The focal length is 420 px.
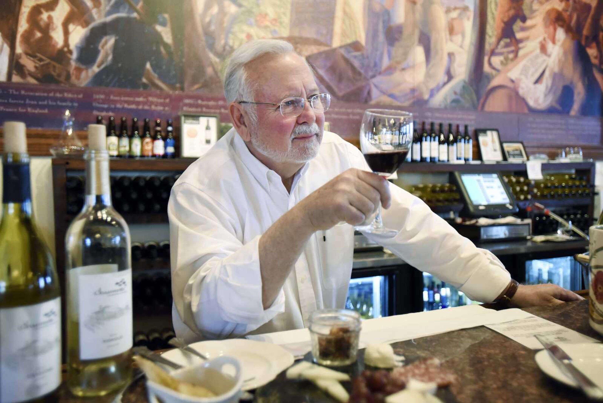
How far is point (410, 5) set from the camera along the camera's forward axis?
4.16m

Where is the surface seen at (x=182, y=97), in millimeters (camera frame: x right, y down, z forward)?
(-948, -829, 3381)

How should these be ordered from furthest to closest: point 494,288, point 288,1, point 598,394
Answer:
point 288,1 → point 494,288 → point 598,394

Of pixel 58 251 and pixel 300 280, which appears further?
pixel 58 251

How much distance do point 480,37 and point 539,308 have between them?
390 centimetres

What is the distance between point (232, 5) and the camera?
3.50m

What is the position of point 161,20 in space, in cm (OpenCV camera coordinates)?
(-108, -140, 329)

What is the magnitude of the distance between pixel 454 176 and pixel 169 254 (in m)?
2.65

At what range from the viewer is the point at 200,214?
1448mm

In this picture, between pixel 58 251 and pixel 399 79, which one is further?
pixel 399 79

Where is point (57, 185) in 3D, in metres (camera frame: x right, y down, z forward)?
(-1.54, -0.10, 2.68)

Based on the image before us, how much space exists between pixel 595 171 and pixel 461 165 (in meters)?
2.19

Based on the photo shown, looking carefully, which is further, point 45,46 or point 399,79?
point 399,79

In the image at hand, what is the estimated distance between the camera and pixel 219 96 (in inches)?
137

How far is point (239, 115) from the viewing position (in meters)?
1.81

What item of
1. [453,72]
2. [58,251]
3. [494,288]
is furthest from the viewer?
[453,72]

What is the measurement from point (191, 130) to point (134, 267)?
1130mm

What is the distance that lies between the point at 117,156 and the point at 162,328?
1.34 metres

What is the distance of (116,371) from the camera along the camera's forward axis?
2.53 feet

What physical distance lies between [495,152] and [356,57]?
1.80 meters

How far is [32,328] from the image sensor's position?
647 mm

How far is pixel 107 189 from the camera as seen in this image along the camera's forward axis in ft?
2.55

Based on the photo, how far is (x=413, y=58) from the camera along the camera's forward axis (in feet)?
13.7
